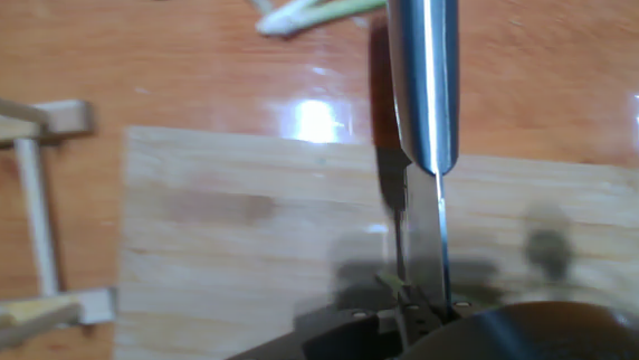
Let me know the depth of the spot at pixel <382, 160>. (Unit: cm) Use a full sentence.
The spot at pixel <382, 160> has a depth from the camera of 30.7 centimeters.
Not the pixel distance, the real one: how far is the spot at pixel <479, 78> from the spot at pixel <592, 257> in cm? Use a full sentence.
A string stretched from the spot at pixel <479, 78> to the spot at pixel <592, 257> would measure 13.0 centimeters.
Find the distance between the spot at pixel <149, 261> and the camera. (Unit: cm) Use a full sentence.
The distance from the camera to the spot at pixel <149, 261> comes out to 31.0 centimeters.
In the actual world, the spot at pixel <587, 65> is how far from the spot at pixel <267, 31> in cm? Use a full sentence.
Between the spot at pixel <587, 65> and the spot at pixel <267, 31>, the distance is 20.6 centimeters.
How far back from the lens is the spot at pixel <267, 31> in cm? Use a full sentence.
In camera coordinates, the spot at pixel <267, 31> has a depth of 32.1 centimeters.
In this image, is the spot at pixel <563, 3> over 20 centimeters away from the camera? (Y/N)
Y
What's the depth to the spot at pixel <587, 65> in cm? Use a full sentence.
The camera sees the spot at pixel <587, 65> at a depth of 32.2 centimeters.
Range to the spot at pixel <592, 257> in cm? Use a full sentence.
From the lens, the spot at pixel <592, 257> is about 30.2 centimeters away.
